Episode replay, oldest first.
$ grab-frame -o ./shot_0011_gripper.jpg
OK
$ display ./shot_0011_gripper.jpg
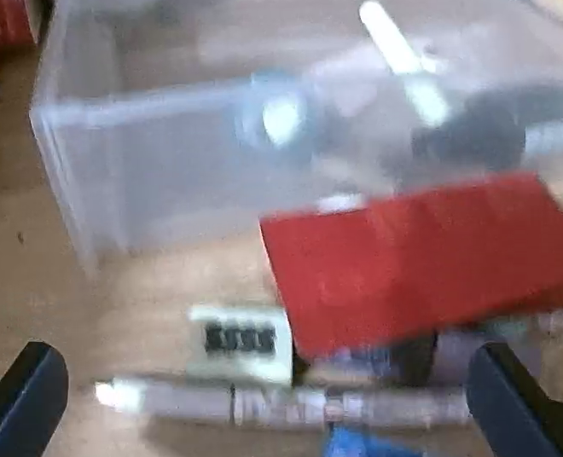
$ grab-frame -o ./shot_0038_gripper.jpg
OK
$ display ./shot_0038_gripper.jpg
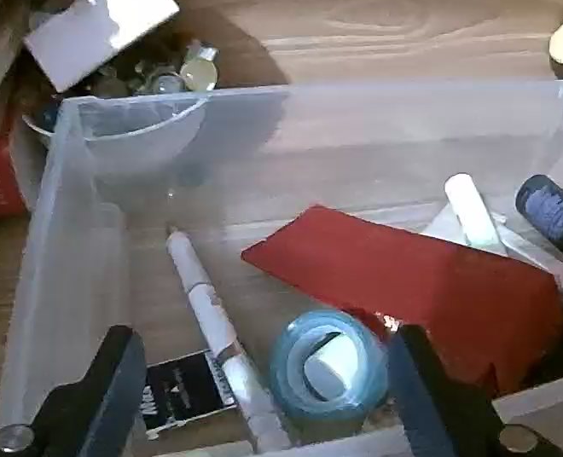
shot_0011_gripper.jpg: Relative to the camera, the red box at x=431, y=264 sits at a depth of 17.2 cm.
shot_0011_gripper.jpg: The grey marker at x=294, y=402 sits 15.8 cm from the camera.
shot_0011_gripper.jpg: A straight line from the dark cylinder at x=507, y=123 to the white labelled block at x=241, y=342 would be 13.5 cm long.
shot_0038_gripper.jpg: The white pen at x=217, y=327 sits 19.3 cm from the camera.
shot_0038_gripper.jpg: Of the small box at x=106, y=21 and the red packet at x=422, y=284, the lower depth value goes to the red packet.
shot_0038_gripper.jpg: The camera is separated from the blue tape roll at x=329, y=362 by 17.7 cm.
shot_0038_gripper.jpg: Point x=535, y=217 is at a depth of 25.1 cm.
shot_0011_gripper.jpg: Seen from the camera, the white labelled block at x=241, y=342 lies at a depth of 16.5 cm.
